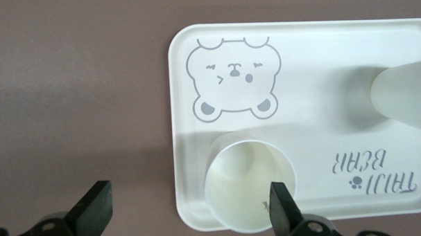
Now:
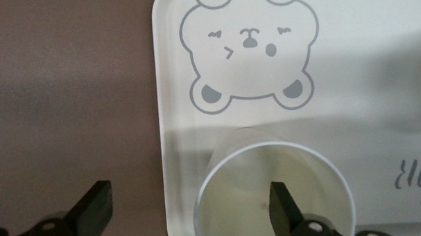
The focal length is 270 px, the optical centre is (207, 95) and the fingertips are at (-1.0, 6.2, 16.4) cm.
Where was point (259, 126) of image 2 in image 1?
[241, 130]
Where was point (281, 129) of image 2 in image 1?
[255, 133]
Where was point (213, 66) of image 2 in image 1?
[209, 89]
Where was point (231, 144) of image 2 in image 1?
[221, 143]
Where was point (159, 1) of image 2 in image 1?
[174, 43]
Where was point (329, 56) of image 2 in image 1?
[288, 83]
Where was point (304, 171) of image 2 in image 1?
[270, 160]
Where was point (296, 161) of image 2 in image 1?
[265, 154]
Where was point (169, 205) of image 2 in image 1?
[178, 188]
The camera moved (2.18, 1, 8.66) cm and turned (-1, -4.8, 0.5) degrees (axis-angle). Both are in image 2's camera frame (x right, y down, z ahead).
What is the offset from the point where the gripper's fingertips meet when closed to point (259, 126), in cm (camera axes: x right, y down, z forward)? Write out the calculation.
In image 1: (241, 130)
Lens distortion: small
With the camera's turn undone = (241, 130) rotated by (1, 4.8, -0.5) degrees = (264, 125)
Parallax in x = 264 - 259 = 5 px, too small to triangulate
Estimated depth ≈ 20.6 cm
Right of the camera = (x - centre x) * depth / focal length = (259 - 207) * 20.6 / 270 = 4.0 cm
Down from the camera = (y - centre y) * depth / focal length = (126 - 95) * 20.6 / 270 = 2.4 cm
Offset = (right, down, depth) - fingertips = (4.0, 2.4, 20.6) - (-1.0, 6.2, 16.4) = (5.0, -3.8, 4.2) cm
Between the fingers? no
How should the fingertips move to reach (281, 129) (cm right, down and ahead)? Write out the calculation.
In image 1: (255, 133)
Lens distortion: small
With the camera's turn undone = (255, 133) rotated by (1, 4.8, -0.5) degrees = (279, 128)
Parallax in x = 279 - 281 = -2 px, too small to triangulate
Estimated depth ≈ 20.6 cm
Right of the camera = (x - centre x) * depth / focal length = (281 - 207) * 20.6 / 270 = 5.6 cm
Down from the camera = (y - centre y) * depth / focal length = (129 - 95) * 20.6 / 270 = 2.6 cm
Offset = (right, down, depth) - fingertips = (5.6, 2.6, 20.6) - (-1.0, 6.2, 16.4) = (6.6, -3.6, 4.2) cm
Between the fingers? no
